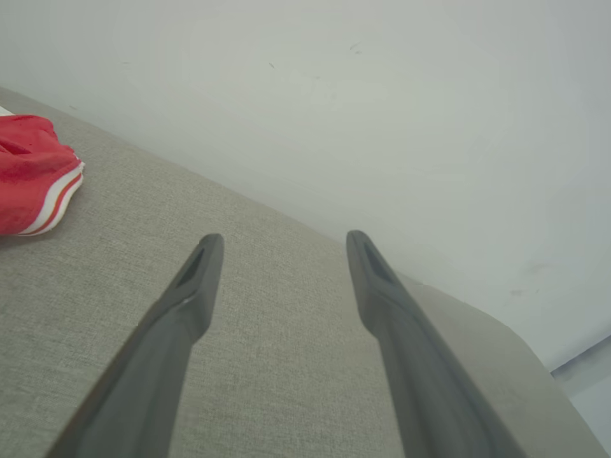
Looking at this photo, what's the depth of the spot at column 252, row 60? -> Somewhere near 50.2 centimeters.
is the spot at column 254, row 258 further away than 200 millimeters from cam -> yes
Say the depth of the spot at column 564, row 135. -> 62.2 centimeters, roughly.
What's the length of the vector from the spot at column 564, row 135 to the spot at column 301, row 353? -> 70.1 centimeters or so.
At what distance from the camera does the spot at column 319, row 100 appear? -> Close to 54.5 centimeters.
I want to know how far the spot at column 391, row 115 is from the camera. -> The spot at column 391, row 115 sits about 57.0 centimeters away.
